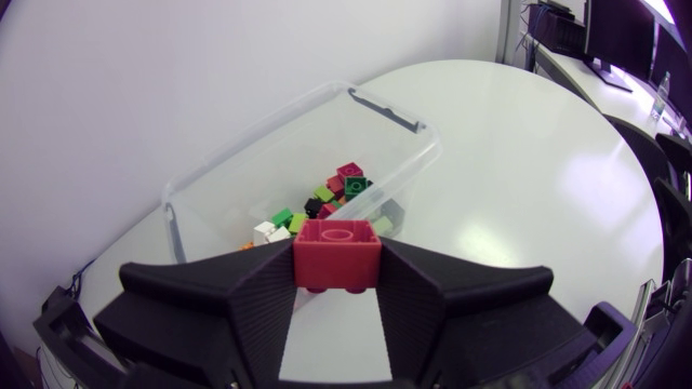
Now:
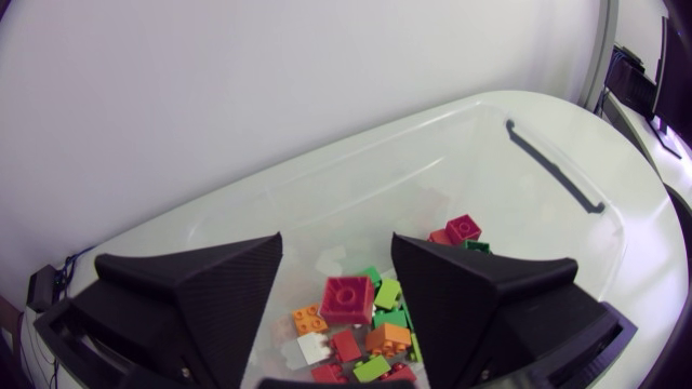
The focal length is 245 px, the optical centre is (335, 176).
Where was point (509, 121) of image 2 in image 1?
[350, 89]
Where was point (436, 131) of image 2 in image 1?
[296, 108]
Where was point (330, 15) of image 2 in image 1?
[243, 42]
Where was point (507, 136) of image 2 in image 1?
[352, 99]
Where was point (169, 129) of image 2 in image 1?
[143, 146]
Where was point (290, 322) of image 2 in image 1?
hidden
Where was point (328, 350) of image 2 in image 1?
hidden
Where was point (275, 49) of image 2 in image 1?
[208, 75]
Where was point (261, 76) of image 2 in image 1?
[201, 96]
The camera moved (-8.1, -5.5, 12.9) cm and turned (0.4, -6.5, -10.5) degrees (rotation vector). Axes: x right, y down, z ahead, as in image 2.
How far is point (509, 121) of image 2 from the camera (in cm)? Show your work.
Same point in image 1: (350, 89)
Lens distortion: too large to triangulate
Estimated depth ≈ 17.6 cm
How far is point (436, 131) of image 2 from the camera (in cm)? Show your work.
Same point in image 1: (296, 108)
Lens distortion: too large to triangulate
Estimated depth ≈ 18.3 cm
